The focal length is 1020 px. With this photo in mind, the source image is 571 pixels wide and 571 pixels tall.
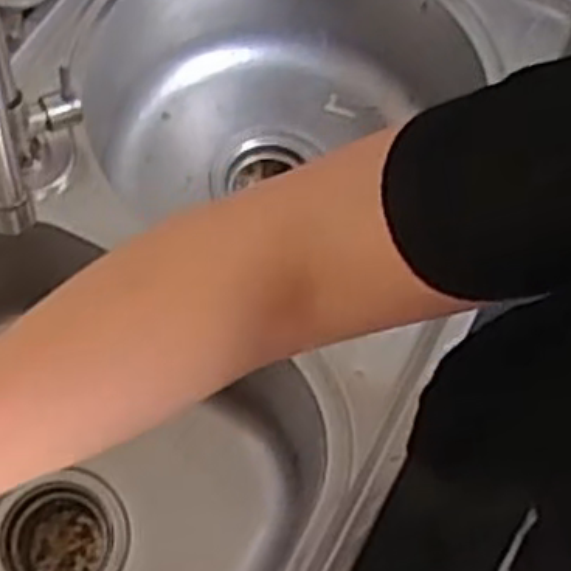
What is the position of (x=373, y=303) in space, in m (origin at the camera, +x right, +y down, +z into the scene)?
(0.032, 0.006, 0.378)

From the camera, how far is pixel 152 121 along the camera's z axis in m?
0.92

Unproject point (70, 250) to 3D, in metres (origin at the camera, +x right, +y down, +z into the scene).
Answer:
(-0.160, -0.026, 0.747)

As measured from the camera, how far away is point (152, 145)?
0.91 metres

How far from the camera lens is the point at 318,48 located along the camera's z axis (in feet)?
3.09

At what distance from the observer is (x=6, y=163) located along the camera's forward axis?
0.49 metres

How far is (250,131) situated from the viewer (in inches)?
37.17

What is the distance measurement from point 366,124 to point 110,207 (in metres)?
0.30

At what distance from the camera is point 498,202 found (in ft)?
1.05

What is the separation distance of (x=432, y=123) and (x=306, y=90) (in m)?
0.61

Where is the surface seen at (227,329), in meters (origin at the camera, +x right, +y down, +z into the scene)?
(-0.022, 0.016, 0.381)

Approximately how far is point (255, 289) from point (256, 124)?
1.943ft

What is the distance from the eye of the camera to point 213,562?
2.854 feet

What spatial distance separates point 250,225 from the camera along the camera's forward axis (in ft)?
1.22

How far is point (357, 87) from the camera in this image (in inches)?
37.01
